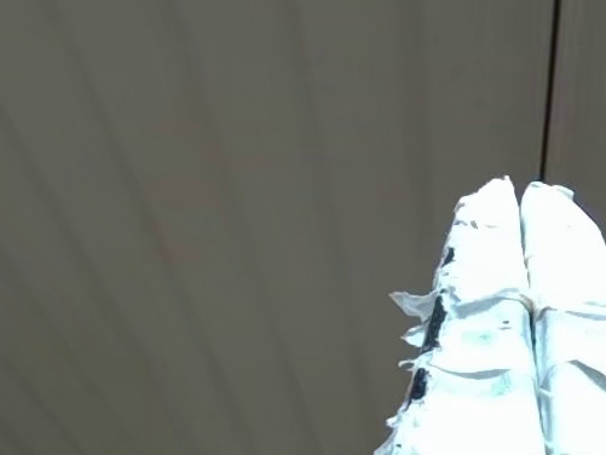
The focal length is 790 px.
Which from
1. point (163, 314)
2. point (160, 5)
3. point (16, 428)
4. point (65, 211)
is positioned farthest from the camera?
point (16, 428)

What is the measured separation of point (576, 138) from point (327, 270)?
0.150 meters

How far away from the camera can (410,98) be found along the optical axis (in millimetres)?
318

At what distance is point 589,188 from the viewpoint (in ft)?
1.091

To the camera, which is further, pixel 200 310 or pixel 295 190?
pixel 200 310

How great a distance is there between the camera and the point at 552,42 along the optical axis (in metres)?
0.284

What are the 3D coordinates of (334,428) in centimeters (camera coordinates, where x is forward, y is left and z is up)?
(54.0, -2.3, -13.8)

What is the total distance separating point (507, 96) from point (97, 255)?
0.782ft

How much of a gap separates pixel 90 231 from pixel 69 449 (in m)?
0.277

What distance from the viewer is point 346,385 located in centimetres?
49.3

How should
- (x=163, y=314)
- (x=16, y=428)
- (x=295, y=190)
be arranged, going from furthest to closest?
1. (x=16, y=428)
2. (x=163, y=314)
3. (x=295, y=190)

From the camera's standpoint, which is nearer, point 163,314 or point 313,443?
point 163,314

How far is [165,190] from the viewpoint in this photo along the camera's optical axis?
0.391 m

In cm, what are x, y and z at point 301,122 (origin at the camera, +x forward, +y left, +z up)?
(33.9, -0.1, 4.4)

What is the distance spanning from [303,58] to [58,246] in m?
0.191

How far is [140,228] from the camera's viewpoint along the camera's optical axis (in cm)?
41.5

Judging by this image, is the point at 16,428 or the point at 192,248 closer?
the point at 192,248

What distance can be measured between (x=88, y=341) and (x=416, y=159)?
0.865 ft

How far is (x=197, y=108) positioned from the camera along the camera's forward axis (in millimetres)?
347

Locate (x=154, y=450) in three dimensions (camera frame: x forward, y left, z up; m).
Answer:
(0.613, 0.107, -0.167)

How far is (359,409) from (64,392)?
20.1 centimetres

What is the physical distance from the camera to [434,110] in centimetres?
31.9

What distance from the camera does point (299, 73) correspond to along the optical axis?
0.321 metres
